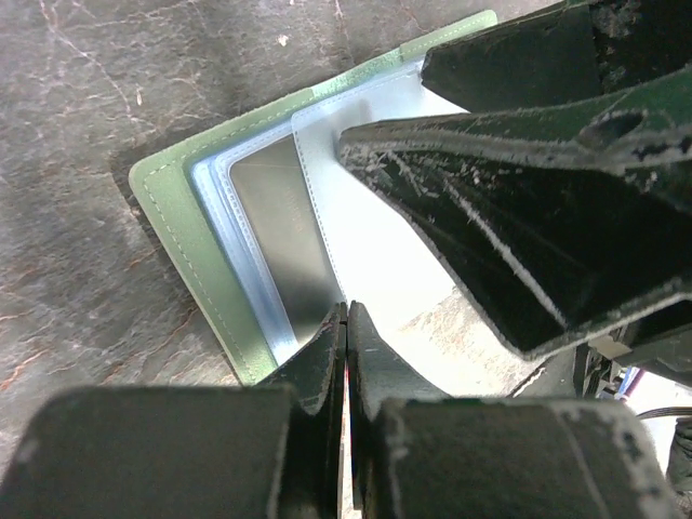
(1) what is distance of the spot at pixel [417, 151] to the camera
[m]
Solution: Somewhere near 0.104 metres.
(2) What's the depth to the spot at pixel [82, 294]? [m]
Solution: Around 0.104 metres.
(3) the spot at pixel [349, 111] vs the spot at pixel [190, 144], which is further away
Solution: Farther: the spot at pixel [349, 111]
